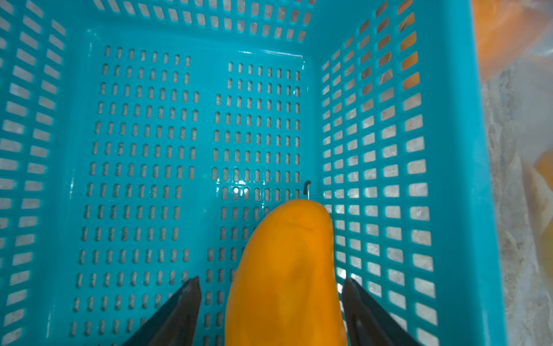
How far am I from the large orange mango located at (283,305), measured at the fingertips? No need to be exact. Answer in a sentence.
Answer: The distance from the fingertips to the large orange mango located at (283,305) is 0.02m.
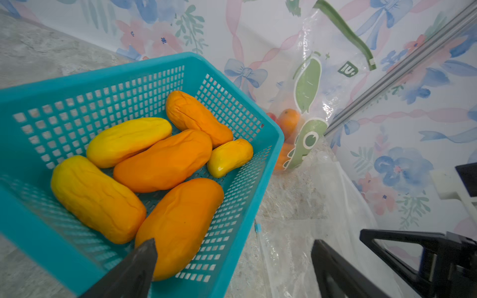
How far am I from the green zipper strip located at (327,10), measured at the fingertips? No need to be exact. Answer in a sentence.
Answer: The distance from the fingertips to the green zipper strip located at (327,10) is 0.36m.
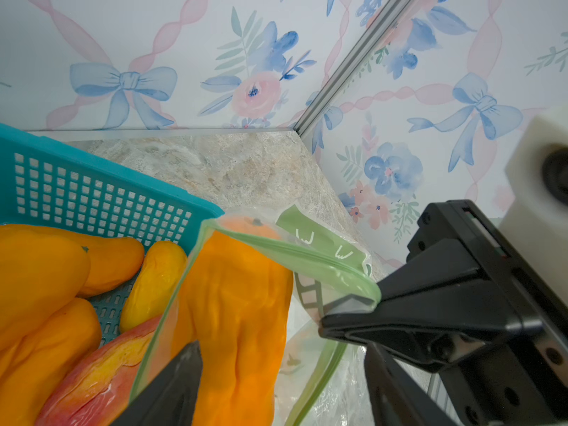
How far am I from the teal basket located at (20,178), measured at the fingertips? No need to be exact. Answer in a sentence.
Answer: The distance from the fingertips to the teal basket located at (20,178) is 0.31m.
